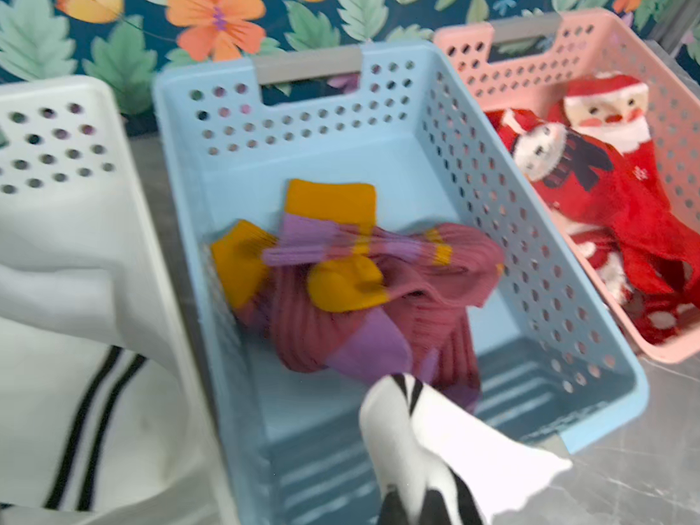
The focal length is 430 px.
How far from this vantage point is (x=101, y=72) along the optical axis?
14.41 inches

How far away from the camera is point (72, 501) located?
23.7 cm

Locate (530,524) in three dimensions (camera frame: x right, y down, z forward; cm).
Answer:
(11.3, 15.3, 24.9)

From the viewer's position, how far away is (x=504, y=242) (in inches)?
12.04

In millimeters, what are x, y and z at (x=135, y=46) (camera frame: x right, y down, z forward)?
(-158, -153, 360)

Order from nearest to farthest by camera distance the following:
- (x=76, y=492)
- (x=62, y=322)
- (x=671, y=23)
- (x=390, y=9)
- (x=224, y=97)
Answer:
(x=76, y=492) < (x=62, y=322) < (x=224, y=97) < (x=390, y=9) < (x=671, y=23)

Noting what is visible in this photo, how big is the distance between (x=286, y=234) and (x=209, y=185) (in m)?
0.09

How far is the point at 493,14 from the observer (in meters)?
0.45

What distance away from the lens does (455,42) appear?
0.36 metres

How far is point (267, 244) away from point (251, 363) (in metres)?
0.08

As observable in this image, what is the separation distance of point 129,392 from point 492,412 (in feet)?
0.73

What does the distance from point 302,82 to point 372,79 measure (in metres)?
0.06

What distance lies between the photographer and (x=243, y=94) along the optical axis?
32.7 cm

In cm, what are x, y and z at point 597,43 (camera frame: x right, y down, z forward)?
(25.7, -21.3, 40.9)

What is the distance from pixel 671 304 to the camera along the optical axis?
0.912 ft

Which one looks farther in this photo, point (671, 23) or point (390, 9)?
point (671, 23)

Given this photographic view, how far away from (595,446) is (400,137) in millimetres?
288

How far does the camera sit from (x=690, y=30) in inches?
21.19

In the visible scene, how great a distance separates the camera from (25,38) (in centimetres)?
33.4

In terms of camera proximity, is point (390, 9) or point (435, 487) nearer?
point (435, 487)

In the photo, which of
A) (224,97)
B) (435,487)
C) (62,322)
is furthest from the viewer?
(224,97)

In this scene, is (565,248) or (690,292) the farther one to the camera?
(690,292)

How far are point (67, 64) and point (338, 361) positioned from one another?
296mm
